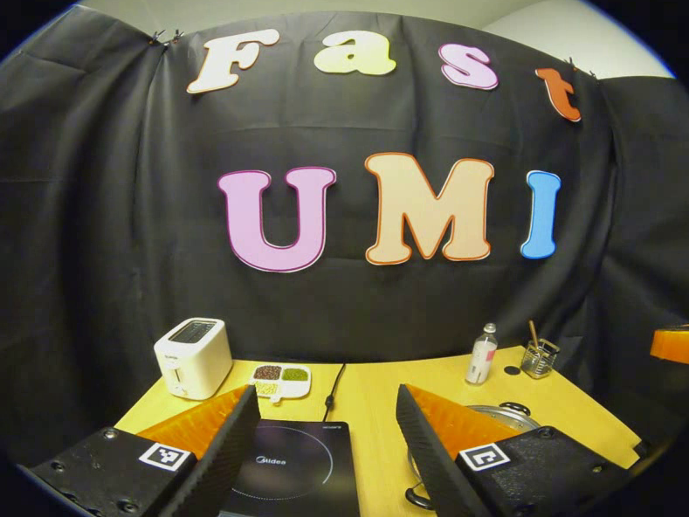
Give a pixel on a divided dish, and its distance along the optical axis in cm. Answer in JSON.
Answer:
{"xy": [280, 380], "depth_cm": 61.1}

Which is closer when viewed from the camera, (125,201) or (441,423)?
(441,423)

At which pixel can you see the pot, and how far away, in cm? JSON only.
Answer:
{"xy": [503, 413], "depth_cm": 38.8}

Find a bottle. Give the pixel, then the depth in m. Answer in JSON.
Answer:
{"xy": [481, 355], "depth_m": 0.567}

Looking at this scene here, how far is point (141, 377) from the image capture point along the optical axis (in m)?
0.64

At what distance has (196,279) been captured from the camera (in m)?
0.68

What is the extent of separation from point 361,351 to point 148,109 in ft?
3.42

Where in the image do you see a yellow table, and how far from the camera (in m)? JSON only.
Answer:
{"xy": [372, 400], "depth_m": 0.560}

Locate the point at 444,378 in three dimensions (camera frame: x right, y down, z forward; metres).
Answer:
(0.265, 0.354, 0.638)

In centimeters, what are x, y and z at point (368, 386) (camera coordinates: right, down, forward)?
(6.3, 35.4, 61.7)

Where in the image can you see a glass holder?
(540,358)

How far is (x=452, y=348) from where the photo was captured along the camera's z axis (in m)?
0.73

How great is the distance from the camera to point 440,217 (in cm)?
64.8

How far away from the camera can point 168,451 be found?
0.06m

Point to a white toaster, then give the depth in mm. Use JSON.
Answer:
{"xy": [193, 356], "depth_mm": 484}

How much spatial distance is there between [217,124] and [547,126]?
96.9 cm

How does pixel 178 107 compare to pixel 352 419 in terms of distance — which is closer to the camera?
pixel 352 419

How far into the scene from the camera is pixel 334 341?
0.71m

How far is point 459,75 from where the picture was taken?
0.60 m

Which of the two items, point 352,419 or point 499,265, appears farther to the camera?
point 499,265

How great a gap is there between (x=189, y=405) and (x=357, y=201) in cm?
66.9

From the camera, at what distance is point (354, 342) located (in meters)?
0.71

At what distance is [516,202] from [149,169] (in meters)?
1.04
